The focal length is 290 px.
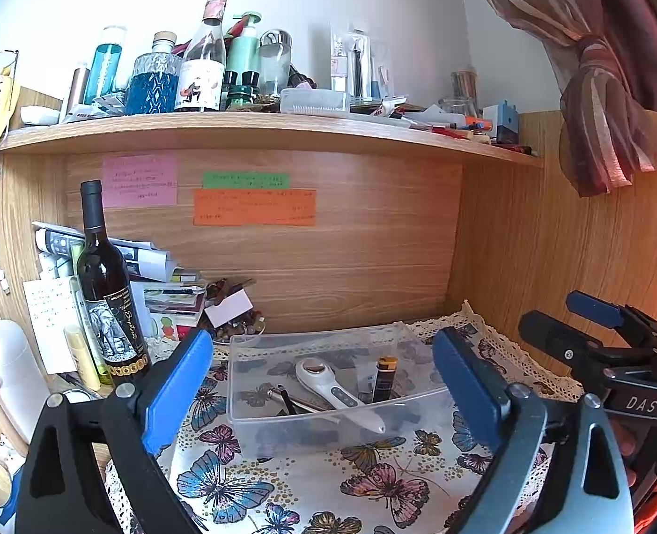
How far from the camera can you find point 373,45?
1.254 feet

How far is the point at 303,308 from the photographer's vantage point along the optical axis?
1.774 feet

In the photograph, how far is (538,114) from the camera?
0.326m

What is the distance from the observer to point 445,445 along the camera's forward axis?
0.913 feet

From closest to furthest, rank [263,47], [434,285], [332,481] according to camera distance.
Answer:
[332,481], [263,47], [434,285]

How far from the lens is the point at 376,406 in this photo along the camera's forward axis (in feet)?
0.858

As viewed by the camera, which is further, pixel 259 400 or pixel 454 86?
pixel 454 86

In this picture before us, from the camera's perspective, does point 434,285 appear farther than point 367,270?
Yes

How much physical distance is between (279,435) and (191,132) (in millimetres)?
313

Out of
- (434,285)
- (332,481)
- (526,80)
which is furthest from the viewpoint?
(434,285)

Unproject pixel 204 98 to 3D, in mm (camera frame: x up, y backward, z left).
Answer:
(168, -234, 124)

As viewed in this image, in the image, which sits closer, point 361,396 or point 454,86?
point 361,396

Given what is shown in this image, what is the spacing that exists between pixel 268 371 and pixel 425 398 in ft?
0.773

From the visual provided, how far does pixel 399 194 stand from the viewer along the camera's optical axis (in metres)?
0.525

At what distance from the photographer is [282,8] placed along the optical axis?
14.48 inches

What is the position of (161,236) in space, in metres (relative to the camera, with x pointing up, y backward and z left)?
(0.049, -0.429, 0.284)

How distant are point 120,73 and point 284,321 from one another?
0.559 metres

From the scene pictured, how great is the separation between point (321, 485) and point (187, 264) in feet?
1.305

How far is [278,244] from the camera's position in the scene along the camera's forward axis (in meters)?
0.493

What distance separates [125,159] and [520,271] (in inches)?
27.32

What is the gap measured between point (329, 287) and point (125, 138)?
0.422 meters

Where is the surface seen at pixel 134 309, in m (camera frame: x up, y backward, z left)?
(-0.057, -0.299, 0.243)

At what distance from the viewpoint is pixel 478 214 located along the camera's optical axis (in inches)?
20.04
